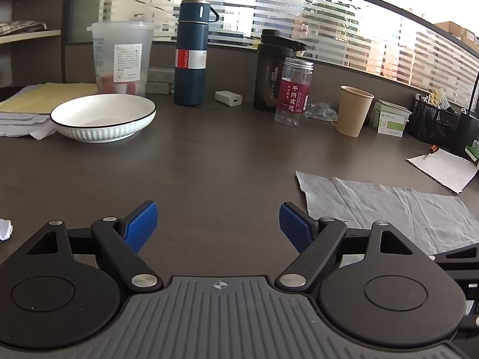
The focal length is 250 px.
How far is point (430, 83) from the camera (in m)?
0.556
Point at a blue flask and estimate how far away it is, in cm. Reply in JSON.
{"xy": [192, 54], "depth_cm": 48.6}
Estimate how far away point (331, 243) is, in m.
0.078
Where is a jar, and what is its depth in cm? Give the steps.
Location: (294, 95)
Edges: (278, 89), (309, 94)
Span in the image = √((309 − 278)² + (94 − 89)²) = 31 px
Actual span ≈ 6.1 cm
Depth = focal length × actual span ÷ span in the image = 250 × 6.1 ÷ 31 = 49.2 cm
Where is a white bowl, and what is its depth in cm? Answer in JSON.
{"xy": [103, 118], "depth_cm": 41.4}
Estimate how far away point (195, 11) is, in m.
0.447
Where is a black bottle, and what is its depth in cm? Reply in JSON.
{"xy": [271, 68], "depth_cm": 51.0}
